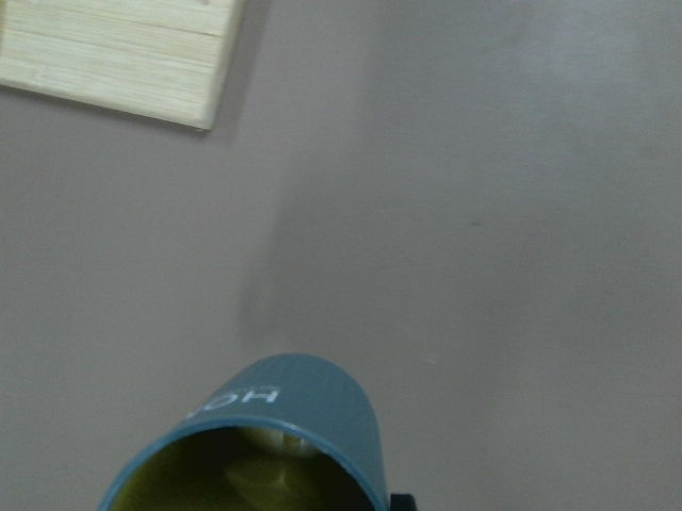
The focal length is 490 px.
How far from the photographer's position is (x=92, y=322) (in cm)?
36.5

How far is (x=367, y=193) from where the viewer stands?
330mm

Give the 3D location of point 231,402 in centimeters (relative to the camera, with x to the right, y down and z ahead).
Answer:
(-3.6, 4.8, 15.9)

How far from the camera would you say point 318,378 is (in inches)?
7.63

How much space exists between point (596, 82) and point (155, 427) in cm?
37.3

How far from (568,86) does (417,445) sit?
0.246 meters

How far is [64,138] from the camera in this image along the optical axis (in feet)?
1.260

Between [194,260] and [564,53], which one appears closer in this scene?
[564,53]

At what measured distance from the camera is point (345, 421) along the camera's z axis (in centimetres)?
16.1

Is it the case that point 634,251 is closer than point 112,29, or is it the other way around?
point 634,251

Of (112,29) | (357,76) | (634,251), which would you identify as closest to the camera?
(634,251)

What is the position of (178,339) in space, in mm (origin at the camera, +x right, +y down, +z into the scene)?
(-116, 61, 350)

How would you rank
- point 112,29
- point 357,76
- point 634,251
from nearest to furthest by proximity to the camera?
1. point 634,251
2. point 357,76
3. point 112,29

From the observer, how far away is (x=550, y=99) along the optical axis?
0.312 meters

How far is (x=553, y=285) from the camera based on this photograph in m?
0.302

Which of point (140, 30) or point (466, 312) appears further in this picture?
point (140, 30)

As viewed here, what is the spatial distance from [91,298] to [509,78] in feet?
1.095

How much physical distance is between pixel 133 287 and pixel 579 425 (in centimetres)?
31.1

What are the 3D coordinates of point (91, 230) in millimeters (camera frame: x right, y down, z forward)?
(-190, -18, 372)

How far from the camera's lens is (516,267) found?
0.307 meters

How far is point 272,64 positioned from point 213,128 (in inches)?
2.43

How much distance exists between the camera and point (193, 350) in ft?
1.138

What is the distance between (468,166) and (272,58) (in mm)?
157
